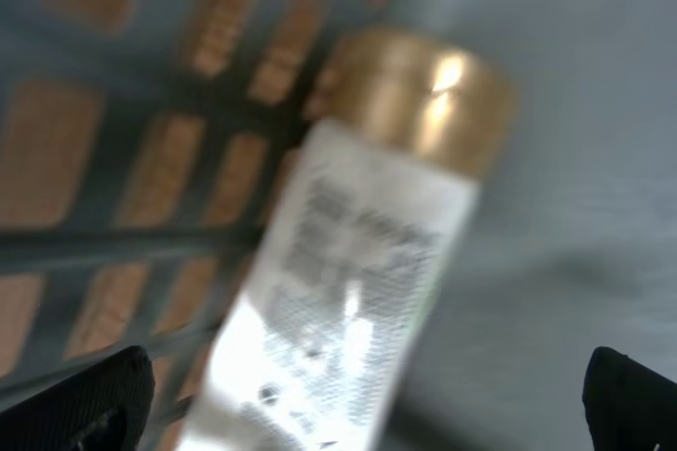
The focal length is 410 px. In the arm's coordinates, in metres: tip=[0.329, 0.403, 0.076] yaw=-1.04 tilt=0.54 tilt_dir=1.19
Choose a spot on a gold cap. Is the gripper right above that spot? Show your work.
Gold cap: at (420, 98)
Where the gripper would land: (383, 344)
Error right in the picture ~ 0.010 m
Error up in the picture ~ 0.067 m
Picture right, in the arm's axes = (cos(yaw), sin(yaw)) = (cos(-1.04), sin(-1.04)) = (0.506, -0.862)
Picture up, in the arm's axes = (-sin(yaw), cos(yaw)) = (0.862, 0.506)
Move = error right * picture right + error up * picture up = 0.010 * (0.506, -0.862) + 0.067 * (0.862, 0.506) = (0.063, 0.025) m
Target = tip + move = (0.329, 0.403) + (0.063, 0.025) = (0.392, 0.428) m
Length of the move = sqrt(0.063**2 + 0.025**2) = 0.068 m
Lined up (within 0.02 m)? 0.068 >= 0.02, so no
